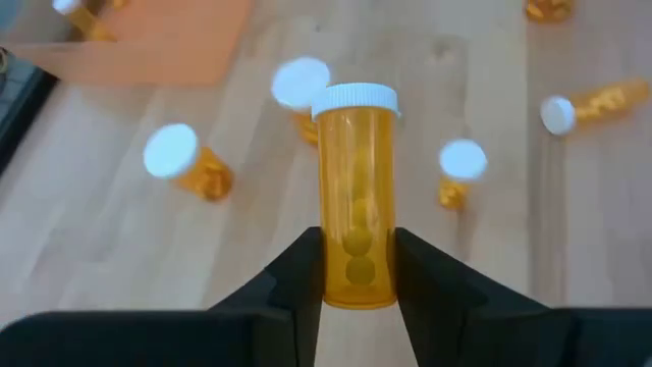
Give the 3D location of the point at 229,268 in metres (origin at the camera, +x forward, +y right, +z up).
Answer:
(0.268, -0.081, -0.067)

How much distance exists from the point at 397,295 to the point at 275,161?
0.220m

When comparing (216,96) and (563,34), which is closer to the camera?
(563,34)

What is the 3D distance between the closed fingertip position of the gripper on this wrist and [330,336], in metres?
0.149

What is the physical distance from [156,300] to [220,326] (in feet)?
0.923

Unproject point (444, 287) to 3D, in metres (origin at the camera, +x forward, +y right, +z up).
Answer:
(0.067, 0.024, -0.021)

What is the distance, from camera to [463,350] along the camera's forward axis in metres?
0.060

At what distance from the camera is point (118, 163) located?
1.112 ft

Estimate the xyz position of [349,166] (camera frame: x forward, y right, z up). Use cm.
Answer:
(9.2, 0.6, 0.6)

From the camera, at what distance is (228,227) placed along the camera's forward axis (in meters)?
0.282

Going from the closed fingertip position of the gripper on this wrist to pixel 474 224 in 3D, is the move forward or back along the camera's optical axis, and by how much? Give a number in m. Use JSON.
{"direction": "forward", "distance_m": 0.128}

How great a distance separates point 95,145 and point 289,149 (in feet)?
0.749

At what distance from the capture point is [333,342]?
229 millimetres

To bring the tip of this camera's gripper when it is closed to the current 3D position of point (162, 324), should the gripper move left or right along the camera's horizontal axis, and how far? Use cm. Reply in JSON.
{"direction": "left", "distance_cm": 2.8}

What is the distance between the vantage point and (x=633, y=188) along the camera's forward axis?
0.223 metres

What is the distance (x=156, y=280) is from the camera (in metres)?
0.278

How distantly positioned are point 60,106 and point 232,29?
0.773 ft

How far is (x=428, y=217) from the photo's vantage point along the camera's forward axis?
24.7cm

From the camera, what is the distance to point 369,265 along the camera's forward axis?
0.292ft

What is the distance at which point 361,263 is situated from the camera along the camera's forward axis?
3.50 inches

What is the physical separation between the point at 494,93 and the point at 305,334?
0.895ft

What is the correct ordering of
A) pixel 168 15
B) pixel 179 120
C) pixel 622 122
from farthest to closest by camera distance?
pixel 168 15 > pixel 179 120 > pixel 622 122

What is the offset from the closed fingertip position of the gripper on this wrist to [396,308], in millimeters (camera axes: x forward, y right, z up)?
(119, 37, -65)

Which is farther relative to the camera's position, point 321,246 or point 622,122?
point 622,122

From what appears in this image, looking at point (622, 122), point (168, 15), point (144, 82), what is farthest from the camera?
point (168, 15)

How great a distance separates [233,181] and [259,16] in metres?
0.207

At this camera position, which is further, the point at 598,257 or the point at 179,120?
the point at 179,120
